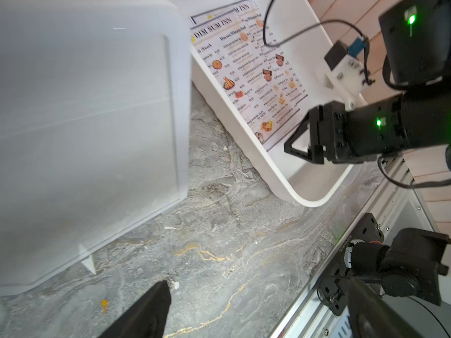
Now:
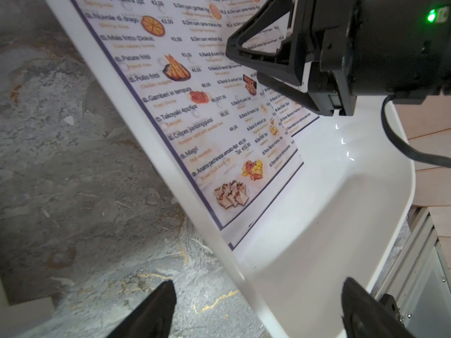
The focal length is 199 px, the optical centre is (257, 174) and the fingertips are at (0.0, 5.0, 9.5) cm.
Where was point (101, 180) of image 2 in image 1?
[191, 138]
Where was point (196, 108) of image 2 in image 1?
[238, 100]
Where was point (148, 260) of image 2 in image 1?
[217, 178]
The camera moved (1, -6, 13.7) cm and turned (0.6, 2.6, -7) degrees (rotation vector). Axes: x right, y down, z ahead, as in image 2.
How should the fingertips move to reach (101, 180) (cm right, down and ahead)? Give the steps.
Match in image 1: (191, 138)
Lens distortion: small
Corrected for the turn = (191, 138) rotated by (-0.6, -2.6, 7) degrees = (186, 131)
Parallax in x = 186 - 101 = 85 px
Pixels from centre = 186 - 257 = -71 px
Depth = (focal length * move right - pixels from centre * move ahead) / parallax = (199 * 1 - (-71) * 13.7) / 85 = (199 - (-972.7)) / 85 = 1171.7 / 85 = 13.8 cm
Right of the camera = (x - centre x) * depth / focal length = (101 - 257) * 13.8 / 199 = -10.8 cm
Down from the camera = (y - centre y) * depth / focal length = (180 - 174) * 13.8 / 199 = 0.4 cm
From the fingertips = (right, down, depth) - fingertips = (-10.8, 0.4, 13.8) - (0.0, 5.0, 9.5) = (-10.8, -4.6, 4.3) cm
Would the fingertips close on that exact spot? no
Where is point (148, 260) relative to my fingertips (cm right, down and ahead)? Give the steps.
Match in image 1: (217, 178)
Lens distortion: small
Corrected for the turn = (217, 178) rotated by (-0.6, -2.6, 7) degrees = (207, 175)
Parallax in y = 175 - 260 = -85 px
Pixels from centre = 175 - 174 = 1 px
Depth = (focal length * move down - pixels from centre * move ahead) / parallax = (199 * (-6) - 1 * 13.7) / (-85) = (-1194 - 13.7) / (-85) = -1207.7 / (-85) = 14.2 cm
Right of the camera ≈ -7.8 cm
Down from the camera ≈ 5.7 cm
From the fingertips = (right, down, depth) - fingertips = (-7.8, 5.7, 14.2) - (0.0, 5.0, 9.5) = (-7.8, 0.7, 4.7) cm
Would the fingertips close on that exact spot? no
